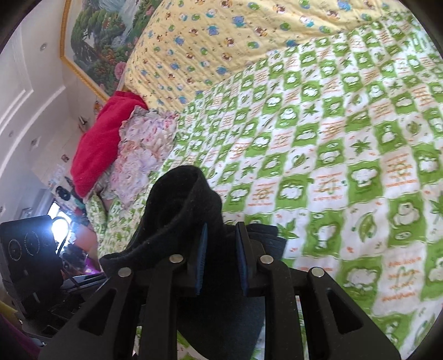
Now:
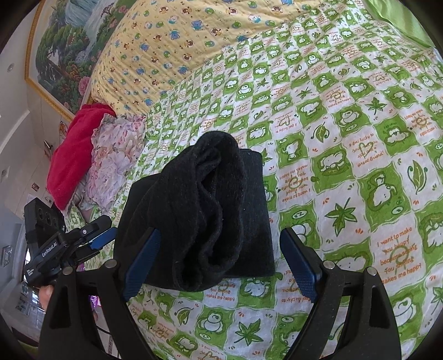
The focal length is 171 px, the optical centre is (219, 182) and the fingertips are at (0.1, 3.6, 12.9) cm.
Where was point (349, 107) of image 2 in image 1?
[411, 195]
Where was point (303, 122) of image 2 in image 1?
[350, 197]
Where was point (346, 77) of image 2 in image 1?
[417, 140]
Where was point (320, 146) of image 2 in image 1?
[357, 247]
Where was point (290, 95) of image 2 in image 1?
[342, 142]
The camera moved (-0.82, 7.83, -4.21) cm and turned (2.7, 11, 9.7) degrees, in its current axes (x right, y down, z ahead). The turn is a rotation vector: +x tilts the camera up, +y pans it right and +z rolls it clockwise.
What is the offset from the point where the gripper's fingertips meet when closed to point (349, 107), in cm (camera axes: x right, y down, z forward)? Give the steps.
In image 1: (411, 195)
Lens distortion: too large to triangulate
Depth ≈ 14.2 cm
Right of the camera ≈ 15.3 cm
Down from the camera ≈ -8.9 cm
Offset = (right, down, depth) - fingertips = (15.3, -8.9, 14.2) - (0.1, 3.6, 12.9) = (15.2, -12.5, 1.3) cm
Between the fingers? no
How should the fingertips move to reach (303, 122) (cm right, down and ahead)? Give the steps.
In image 1: (350, 197)
Lens distortion: too large to triangulate
Depth ≈ 18.9 cm
Right of the camera ≈ 10.6 cm
Down from the camera ≈ -7.6 cm
Offset = (right, down, depth) - fingertips = (10.6, -7.6, 18.9) - (0.1, 3.6, 12.9) = (10.5, -11.2, 6.0) cm
Between the fingers? no
